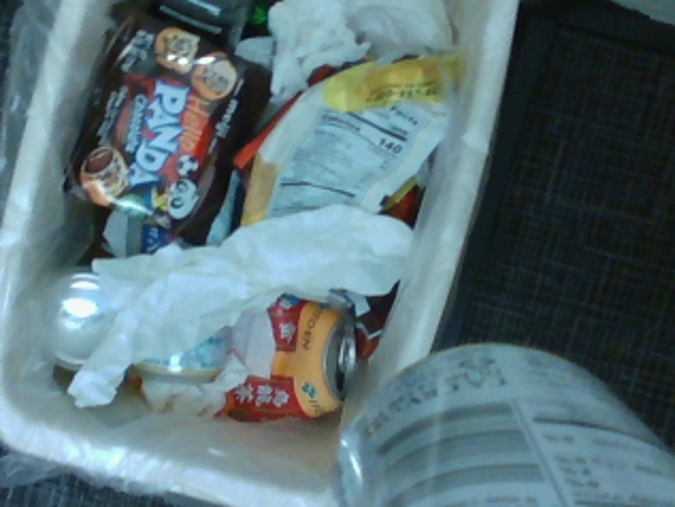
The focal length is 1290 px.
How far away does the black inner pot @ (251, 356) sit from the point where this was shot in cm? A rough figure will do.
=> can't see any black inner pot
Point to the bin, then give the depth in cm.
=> (475, 131), 63 cm
